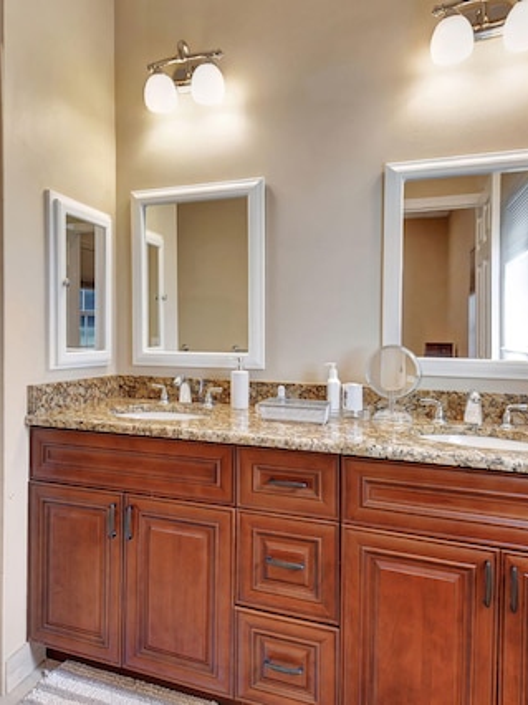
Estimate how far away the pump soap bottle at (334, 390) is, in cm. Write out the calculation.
Edges: (333, 363), (335, 417)
Actual span ≈ 20.8 cm
Span in pixels = √((335 − 333)² + (417 − 363)²) = 54 px
Focal length ≈ 460 px
Distance from the camera = focal length × actual span ÷ span in pixels = 460 × 20.8 ÷ 54 = 177.2 cm
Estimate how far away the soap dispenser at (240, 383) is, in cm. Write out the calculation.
Edges: (240, 356), (239, 410)
Actual span ≈ 22.6 cm
Span in pixels = √((240 − 239)² + (410 − 356)²) = 54 px
Distance from the camera = focal length × actual span ÷ span in pixels = 460 × 22.6 ÷ 54 = 192.5 cm
